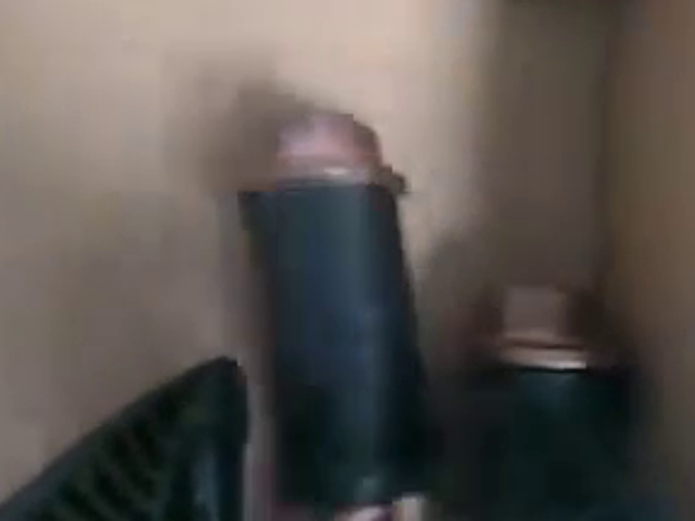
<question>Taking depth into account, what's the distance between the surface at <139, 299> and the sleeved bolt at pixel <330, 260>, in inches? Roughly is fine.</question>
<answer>around 1 inch</answer>
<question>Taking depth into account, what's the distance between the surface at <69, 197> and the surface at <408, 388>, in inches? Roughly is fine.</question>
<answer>around 2 inches</answer>
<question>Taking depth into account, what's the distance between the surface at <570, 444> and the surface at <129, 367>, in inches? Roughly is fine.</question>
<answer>around 2 inches</answer>
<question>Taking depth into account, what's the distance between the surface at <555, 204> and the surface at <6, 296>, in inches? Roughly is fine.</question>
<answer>around 3 inches</answer>
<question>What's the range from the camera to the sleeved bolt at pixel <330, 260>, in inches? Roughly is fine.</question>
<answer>around 5 inches</answer>
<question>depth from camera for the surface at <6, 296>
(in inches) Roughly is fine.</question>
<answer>around 5 inches</answer>
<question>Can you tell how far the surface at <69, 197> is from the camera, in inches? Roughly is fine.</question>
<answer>around 5 inches</answer>
